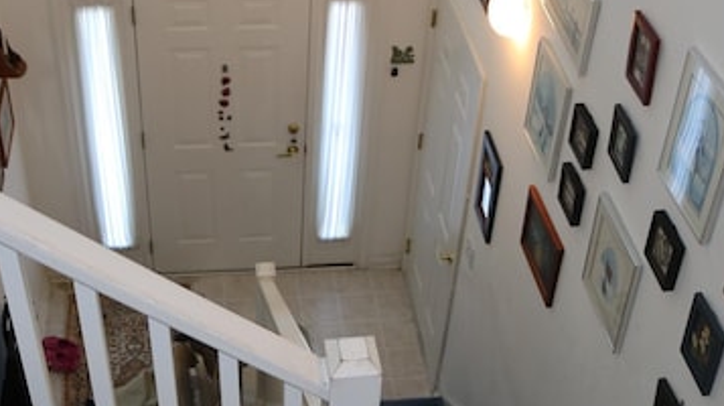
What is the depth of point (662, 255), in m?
2.77
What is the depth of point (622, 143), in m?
3.03
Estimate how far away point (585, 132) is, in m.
3.32
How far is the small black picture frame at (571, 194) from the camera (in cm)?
343.6
